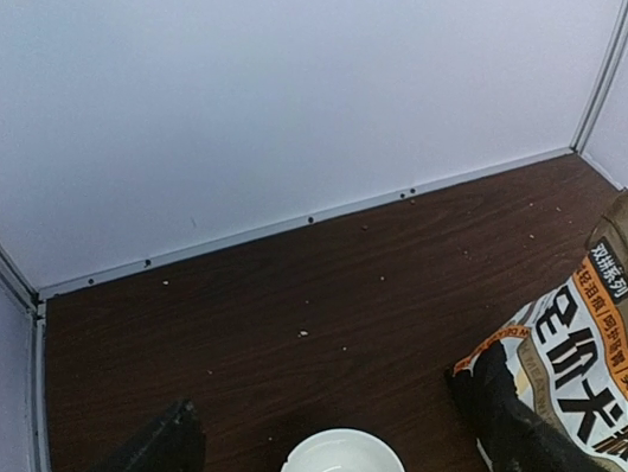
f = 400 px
Query: How far past the fingertips, in the pointing direction, is the bag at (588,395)?
(1) 9 centimeters (2) 15 centimeters
Result: 1
Query: Tell me the horizontal and vertical moves to align the end effector with the white bowl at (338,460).
(1) 1 centimeter left, then 28 centimeters up (2) 1 centimeter left, then 28 centimeters down
Result: 2
Query: Looking at this frame, should the TCP go left to align with the bag?
(1) Yes (2) No
Result: 2
